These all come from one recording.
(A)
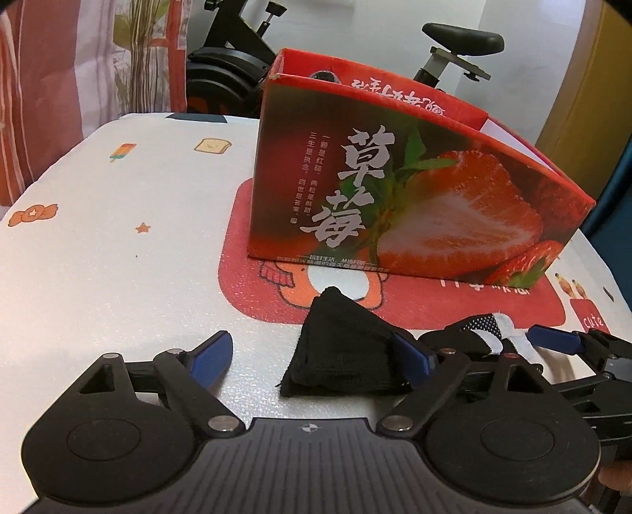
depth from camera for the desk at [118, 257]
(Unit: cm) I'd estimate 18.4 cm.
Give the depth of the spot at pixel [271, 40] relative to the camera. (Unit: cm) Around 81.8 cm.
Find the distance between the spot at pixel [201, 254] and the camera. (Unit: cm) The camera is 20.6 cm from the spot at pixel [201, 254].
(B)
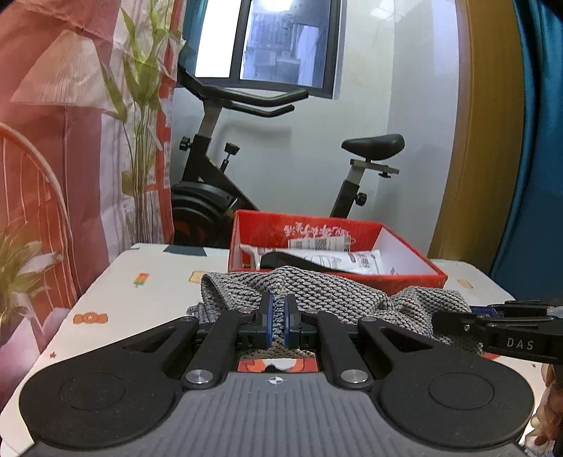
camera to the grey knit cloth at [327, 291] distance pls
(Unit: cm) 16.2 cm or so.
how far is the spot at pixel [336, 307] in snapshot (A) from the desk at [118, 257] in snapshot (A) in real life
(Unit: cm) Straight line: 16.0 cm.
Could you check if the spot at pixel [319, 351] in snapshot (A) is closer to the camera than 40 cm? yep
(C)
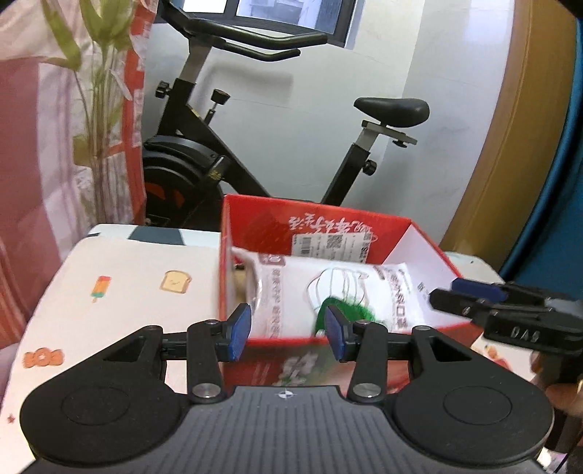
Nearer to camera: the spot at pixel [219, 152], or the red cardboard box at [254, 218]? The closer one is the red cardboard box at [254, 218].
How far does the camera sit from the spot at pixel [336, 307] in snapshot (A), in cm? Roughly 16.7 cm.
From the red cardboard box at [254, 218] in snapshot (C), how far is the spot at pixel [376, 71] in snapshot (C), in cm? 96.0 cm or so.
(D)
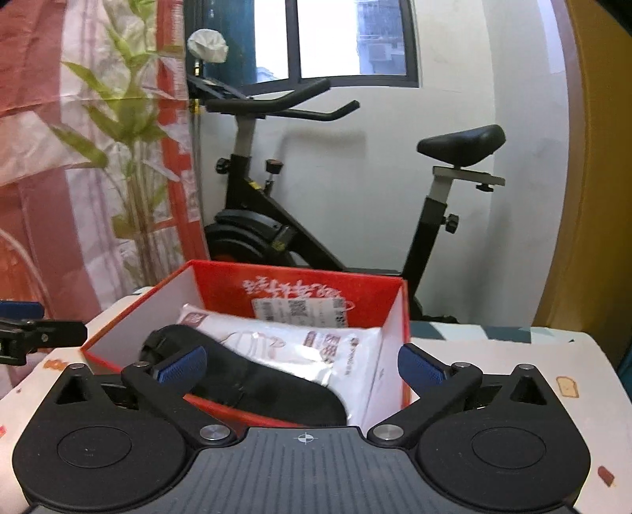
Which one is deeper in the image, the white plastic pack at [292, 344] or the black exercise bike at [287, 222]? The black exercise bike is further away.
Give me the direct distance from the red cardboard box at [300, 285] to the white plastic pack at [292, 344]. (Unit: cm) ~9.3 cm
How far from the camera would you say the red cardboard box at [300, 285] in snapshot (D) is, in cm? Looks like 38.2 cm.
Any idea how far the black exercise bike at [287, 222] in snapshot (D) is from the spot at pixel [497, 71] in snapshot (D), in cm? About 90.1 cm apart.
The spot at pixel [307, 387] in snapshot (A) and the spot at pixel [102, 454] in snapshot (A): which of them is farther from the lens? The spot at pixel [307, 387] in snapshot (A) lies farther out.
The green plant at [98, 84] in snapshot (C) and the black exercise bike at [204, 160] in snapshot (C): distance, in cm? Straight line: 44.6 cm.
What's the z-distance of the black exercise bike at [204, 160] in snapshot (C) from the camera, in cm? Somewhere near 76.3 cm.
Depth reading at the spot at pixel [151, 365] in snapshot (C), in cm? That's 6.9 cm.
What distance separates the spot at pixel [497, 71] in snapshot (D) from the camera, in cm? About 63.0 cm from the camera.
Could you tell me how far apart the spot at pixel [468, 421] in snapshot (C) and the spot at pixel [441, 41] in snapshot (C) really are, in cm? About 115.9 cm.
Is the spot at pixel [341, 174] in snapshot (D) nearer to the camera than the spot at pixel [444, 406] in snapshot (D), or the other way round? The nearer one is the spot at pixel [444, 406] in snapshot (D).
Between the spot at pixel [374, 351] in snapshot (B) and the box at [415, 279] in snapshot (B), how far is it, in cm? 28.3 cm or so.
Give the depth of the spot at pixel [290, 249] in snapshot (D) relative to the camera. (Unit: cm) About 91.8 cm from the camera.
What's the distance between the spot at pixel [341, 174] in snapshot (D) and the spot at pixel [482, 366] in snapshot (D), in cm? ~85.6 cm
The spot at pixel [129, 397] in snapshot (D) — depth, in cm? 7.4 cm from the camera.
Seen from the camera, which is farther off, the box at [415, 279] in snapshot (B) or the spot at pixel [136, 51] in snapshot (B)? The spot at pixel [136, 51] in snapshot (B) is deeper.
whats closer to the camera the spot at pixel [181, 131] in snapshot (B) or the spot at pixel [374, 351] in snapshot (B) The spot at pixel [374, 351] in snapshot (B) is closest.
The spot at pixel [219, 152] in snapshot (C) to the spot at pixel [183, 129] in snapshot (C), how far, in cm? Around 13.7 cm, point to point.
